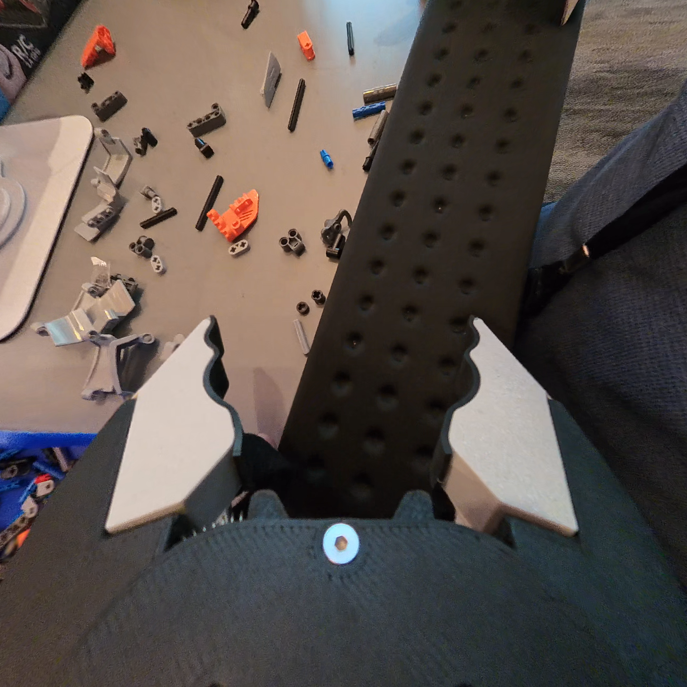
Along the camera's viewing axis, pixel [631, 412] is 11 centimetres out.
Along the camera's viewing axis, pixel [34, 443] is 9 centimetres out.
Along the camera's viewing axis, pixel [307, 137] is 22 centimetres out.
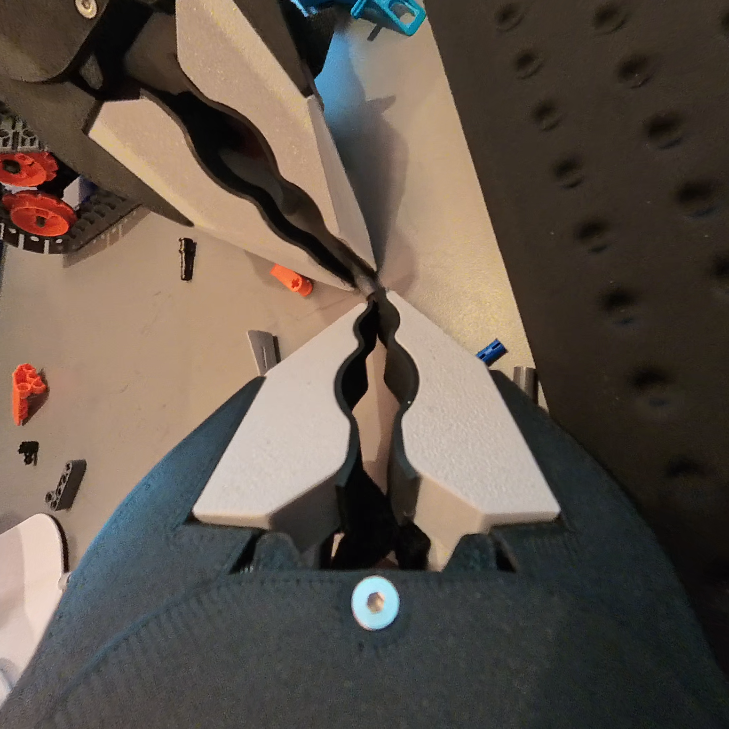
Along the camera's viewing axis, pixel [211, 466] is 7 centimetres out.
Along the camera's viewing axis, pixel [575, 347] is 10 centimetres out.
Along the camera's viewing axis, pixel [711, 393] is 9 centimetres out.
